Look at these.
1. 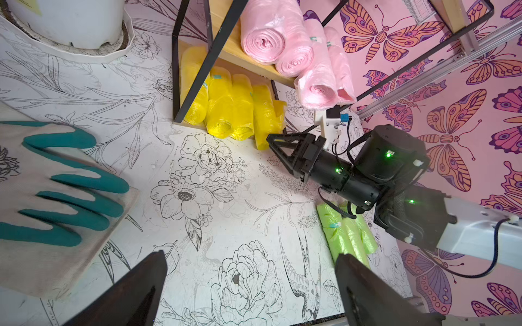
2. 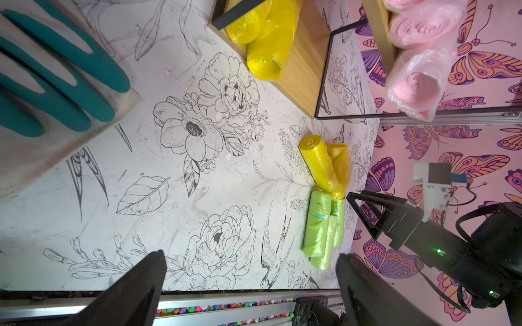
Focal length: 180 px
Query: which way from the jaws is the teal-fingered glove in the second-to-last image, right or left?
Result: left
